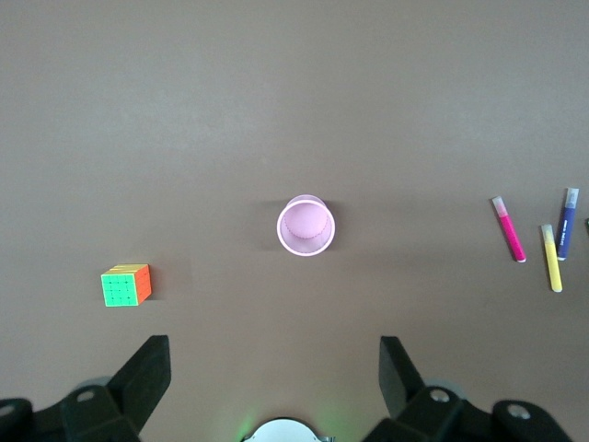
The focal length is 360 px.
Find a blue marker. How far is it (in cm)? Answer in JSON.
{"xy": [565, 230], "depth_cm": 63.4}
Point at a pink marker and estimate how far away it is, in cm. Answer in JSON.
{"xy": [500, 206], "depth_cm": 63.3}
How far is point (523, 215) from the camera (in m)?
0.64
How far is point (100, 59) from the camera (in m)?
0.61
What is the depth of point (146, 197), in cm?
65.3
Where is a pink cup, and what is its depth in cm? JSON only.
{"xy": [306, 226], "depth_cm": 64.8}
